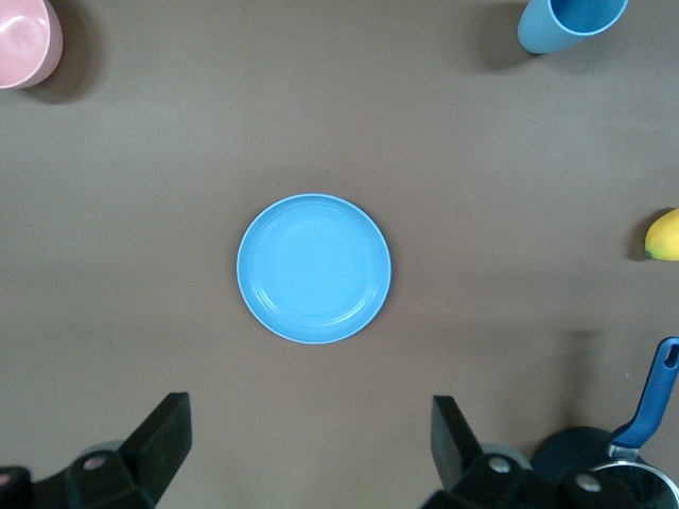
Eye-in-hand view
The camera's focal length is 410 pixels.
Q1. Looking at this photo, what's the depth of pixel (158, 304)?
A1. 56.2 centimeters

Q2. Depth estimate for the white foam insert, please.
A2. not in view

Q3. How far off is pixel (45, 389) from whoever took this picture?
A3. 58.9 centimeters

